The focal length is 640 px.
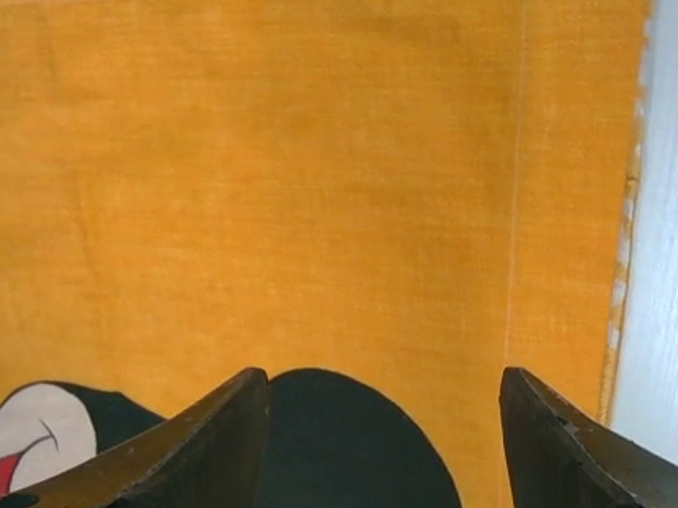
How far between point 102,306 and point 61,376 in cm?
6.8

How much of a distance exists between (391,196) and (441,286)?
5.0 cm

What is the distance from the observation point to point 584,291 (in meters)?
0.282

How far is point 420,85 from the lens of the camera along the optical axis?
11.18 inches

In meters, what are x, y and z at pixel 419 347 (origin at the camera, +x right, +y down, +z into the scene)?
(0.041, 0.047, 0.321)

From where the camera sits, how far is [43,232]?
0.386 m

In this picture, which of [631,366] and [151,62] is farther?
[151,62]

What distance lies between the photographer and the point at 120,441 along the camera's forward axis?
41.7cm

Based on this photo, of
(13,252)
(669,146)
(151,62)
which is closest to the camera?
(669,146)

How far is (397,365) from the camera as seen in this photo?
32.8 centimetres

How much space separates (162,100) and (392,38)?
12.3 cm

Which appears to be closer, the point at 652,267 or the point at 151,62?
the point at 652,267

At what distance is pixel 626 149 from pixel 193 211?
0.214 m

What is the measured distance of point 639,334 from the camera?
281mm

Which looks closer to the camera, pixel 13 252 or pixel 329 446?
pixel 329 446

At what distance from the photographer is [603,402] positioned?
0.294 m

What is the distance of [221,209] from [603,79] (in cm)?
19.3

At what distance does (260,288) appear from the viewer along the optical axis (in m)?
0.344

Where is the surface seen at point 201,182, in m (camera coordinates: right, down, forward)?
(-0.069, -0.036, 0.338)

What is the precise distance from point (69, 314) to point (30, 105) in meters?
0.122

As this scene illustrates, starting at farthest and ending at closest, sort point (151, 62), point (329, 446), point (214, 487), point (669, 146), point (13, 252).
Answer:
point (13, 252) > point (329, 446) > point (151, 62) > point (669, 146) > point (214, 487)

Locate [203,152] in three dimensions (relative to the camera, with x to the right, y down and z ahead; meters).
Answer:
(-0.067, -0.051, 0.333)

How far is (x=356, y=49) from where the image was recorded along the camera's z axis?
0.290 meters
